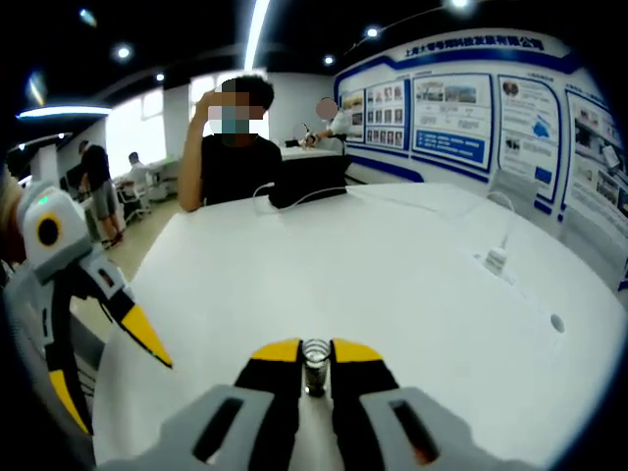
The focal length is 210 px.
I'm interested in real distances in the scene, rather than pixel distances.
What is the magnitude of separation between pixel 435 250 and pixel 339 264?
0.177 meters

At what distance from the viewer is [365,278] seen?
262 millimetres

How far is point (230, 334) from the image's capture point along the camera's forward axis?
0.183 m

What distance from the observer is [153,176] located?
322.1cm

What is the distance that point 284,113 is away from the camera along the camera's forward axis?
12.296 ft

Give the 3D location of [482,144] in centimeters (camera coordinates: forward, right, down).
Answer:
(136.8, 162.4, -96.8)

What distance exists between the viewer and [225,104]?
406mm

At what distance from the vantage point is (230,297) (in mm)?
230

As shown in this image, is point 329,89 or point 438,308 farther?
point 329,89

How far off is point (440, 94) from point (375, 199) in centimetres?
226.0

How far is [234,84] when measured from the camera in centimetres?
38.5

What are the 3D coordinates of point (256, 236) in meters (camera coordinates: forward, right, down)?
(0.369, -0.112, -0.011)

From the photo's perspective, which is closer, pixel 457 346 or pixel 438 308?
pixel 457 346

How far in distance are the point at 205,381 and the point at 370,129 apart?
3691mm

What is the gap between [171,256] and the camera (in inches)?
12.15

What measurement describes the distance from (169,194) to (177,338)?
4.790 metres

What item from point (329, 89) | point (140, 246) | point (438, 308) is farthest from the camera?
point (329, 89)

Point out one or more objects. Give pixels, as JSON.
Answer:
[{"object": "spring", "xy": [316, 349]}]
